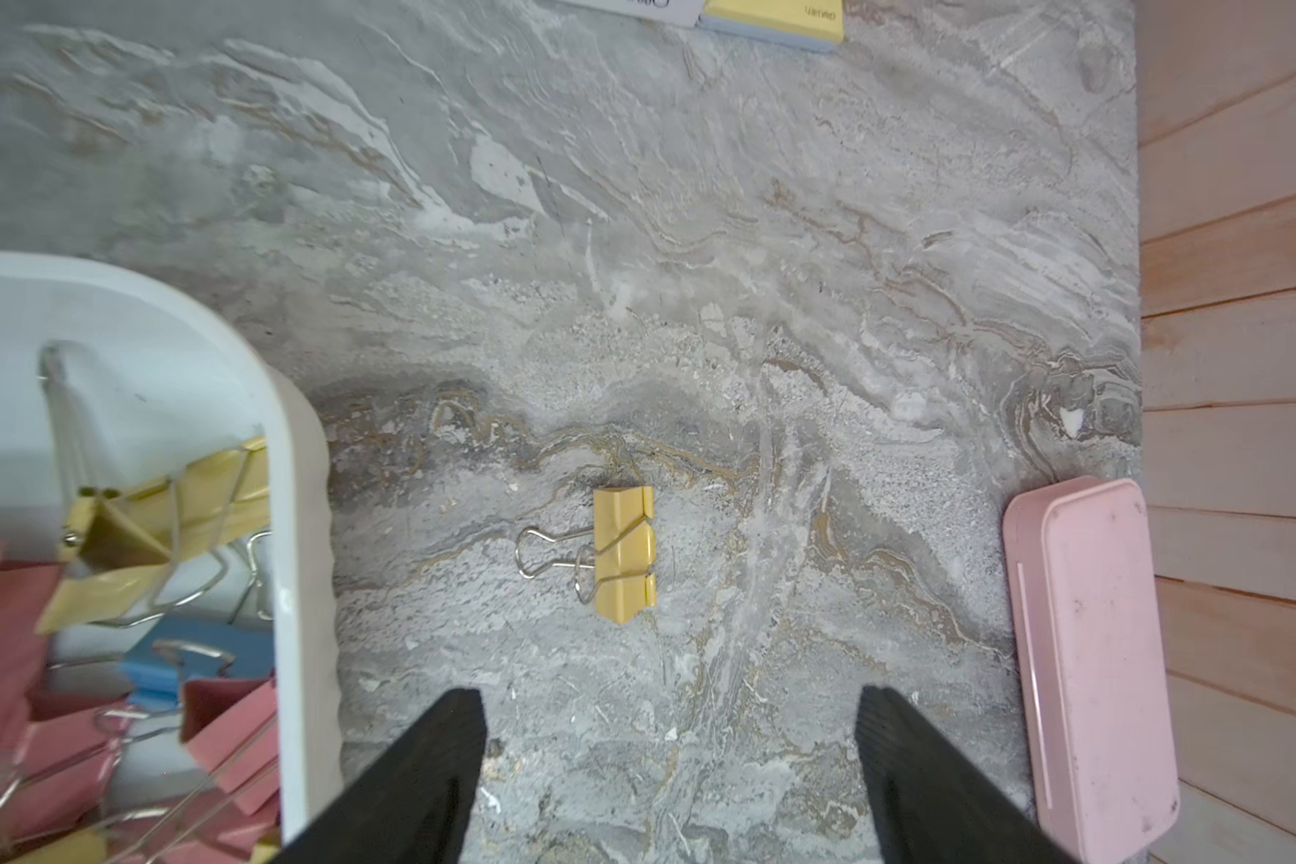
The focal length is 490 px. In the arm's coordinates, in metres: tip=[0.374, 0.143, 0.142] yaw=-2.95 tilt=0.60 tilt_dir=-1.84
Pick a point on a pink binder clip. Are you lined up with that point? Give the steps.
Pink binder clip: at (231, 709)
Going straight down, the gripper lands at: (594, 577)
Gap right in the image: about -0.112 m
Gap up in the image: about -0.024 m
Image right, in the arm's axes = (cos(yaw), sin(yaw)) = (cos(-2.95), sin(-2.95)) = (-0.982, -0.190)
Image up, in the arm's axes = (-sin(yaw), cos(yaw)) = (0.190, -0.982)
Move = gap right * image right + gap up * image up = -0.112 * (-0.982, -0.190) + (-0.024) * (0.190, -0.982) = (0.105, 0.045) m
Goal = tip + move = (0.374, 0.143) + (0.105, 0.045) = (0.479, 0.188) m
Distance to move = sqrt(0.105^2 + 0.045^2) = 0.114 m
Lined up (within 0.02 m)? 0.114 >= 0.02, so no
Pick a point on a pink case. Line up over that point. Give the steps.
Pink case: at (1076, 526)
Going straight down, the gripper lands at: (594, 577)
Gap right in the image: about 0.270 m
Gap up in the image: about 0.017 m
Image right, in the arm's axes = (cos(yaw), sin(yaw)) = (cos(-2.95), sin(-2.95)) = (-0.982, -0.190)
Image up, in the arm's axes = (-sin(yaw), cos(yaw)) = (0.190, -0.982)
Move = gap right * image right + gap up * image up = 0.270 * (-0.982, -0.190) + 0.017 * (0.190, -0.982) = (-0.262, -0.068) m
Goal = tip + move = (0.374, 0.143) + (-0.262, -0.068) = (0.112, 0.075) m
Distance to move = sqrt((-0.262)^2 + (-0.068)^2) = 0.271 m
Lined up to begin with (within 0.02 m)? 0.271 >= 0.02, so no
